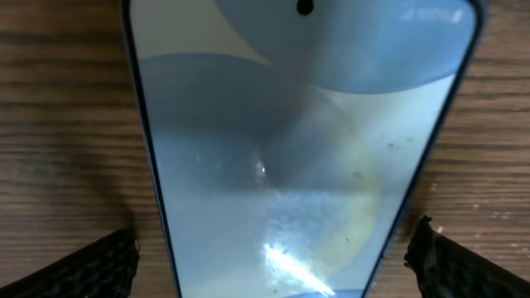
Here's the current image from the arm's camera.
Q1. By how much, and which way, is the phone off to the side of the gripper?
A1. 0.8 centimetres right

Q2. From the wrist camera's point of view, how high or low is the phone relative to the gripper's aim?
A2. 5.6 centimetres up

